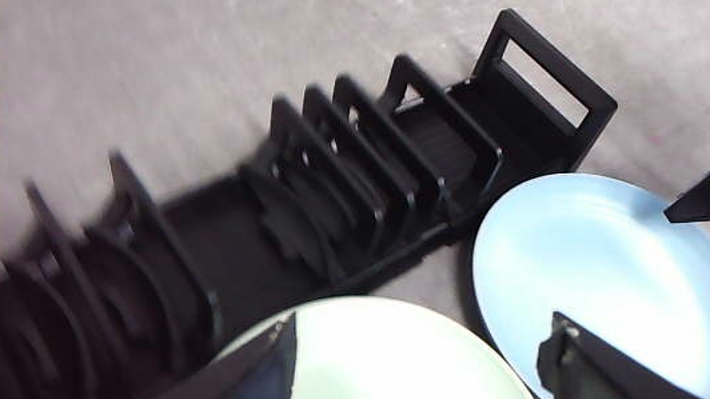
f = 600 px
left or right to line up w/ the plate located at (587, 247)?
Right
Forward distance along the gripper's pointing direction, fingertips to the plate located at (587, 247), in centimeters? A rough figure will do. Don't use digits.
Twenty-nine centimetres
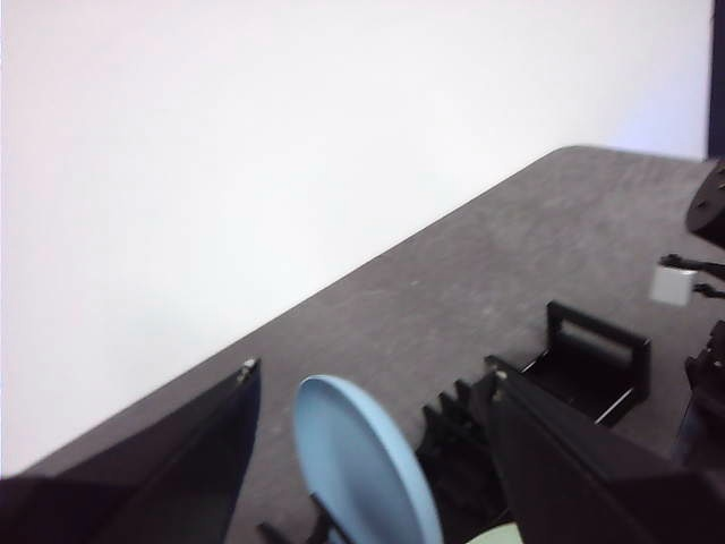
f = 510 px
Forward distance along the gripper's pointing direction, fingertips to the blue plate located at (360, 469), in centimeters? A rough figure will do. Don't use digits.
Twenty-five centimetres
